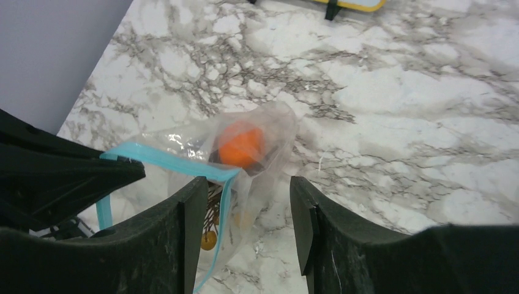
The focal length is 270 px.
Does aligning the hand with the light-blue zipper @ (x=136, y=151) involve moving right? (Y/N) N
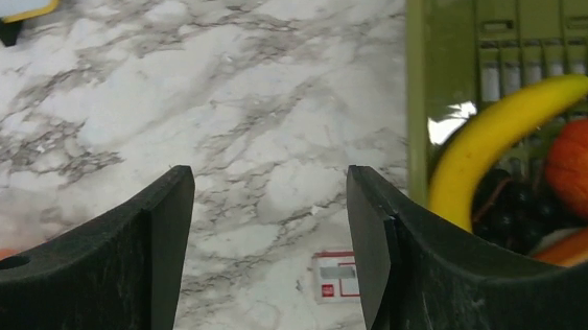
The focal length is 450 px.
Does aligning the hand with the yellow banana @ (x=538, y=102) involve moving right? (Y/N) Y
